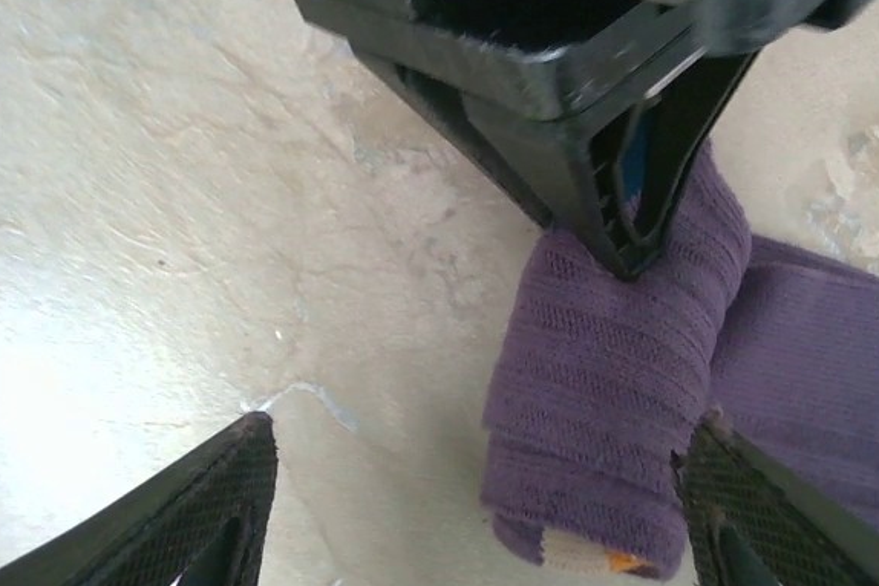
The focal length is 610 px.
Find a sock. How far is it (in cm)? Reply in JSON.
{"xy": [599, 389], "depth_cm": 13.4}
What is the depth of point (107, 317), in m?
0.145
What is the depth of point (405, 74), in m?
0.108
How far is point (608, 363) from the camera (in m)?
0.136
